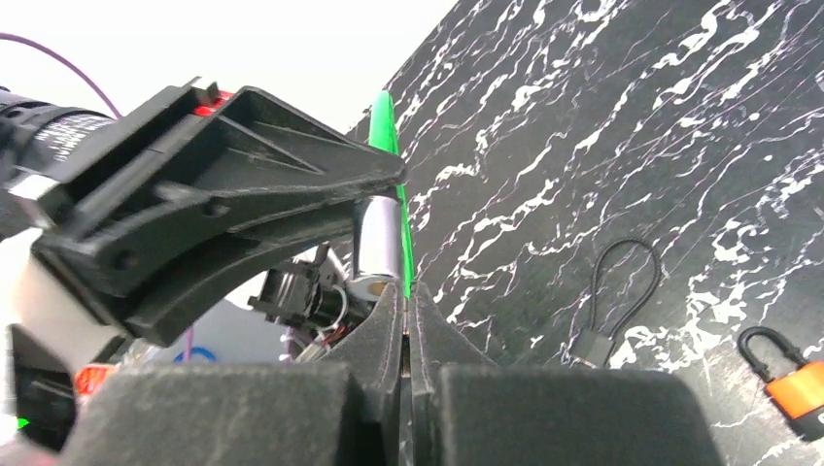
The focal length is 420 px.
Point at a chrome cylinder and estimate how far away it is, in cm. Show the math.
Position in the image: (379, 249)
Endpoints: (373, 301), (383, 196)
Span in the image = √((383 - 373)² + (301 - 196)²) = 105 px
Actual span ≈ 4.3 cm
Distance = focal length × actual span / span in the image = 420 × 4.3 / 105 = 17.2 cm
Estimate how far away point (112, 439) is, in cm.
3.0
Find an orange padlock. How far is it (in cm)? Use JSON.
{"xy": [794, 390], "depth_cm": 31.3}
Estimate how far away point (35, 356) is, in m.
0.142
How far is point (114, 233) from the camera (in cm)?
12.9
